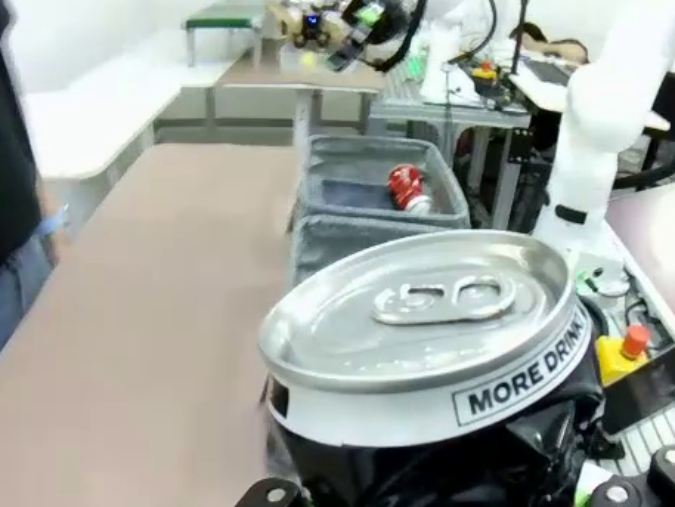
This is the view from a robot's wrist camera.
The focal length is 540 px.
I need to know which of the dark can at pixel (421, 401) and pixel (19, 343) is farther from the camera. Pixel (19, 343)
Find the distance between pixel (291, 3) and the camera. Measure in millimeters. Approx. 2108 mm
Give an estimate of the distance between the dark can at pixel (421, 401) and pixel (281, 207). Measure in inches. Approx. 30.3 in
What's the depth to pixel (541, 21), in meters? Approx. 3.150 m
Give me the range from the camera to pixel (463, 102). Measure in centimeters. Approx. 186.3 cm
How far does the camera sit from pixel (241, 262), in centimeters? Approx. 71.3 cm
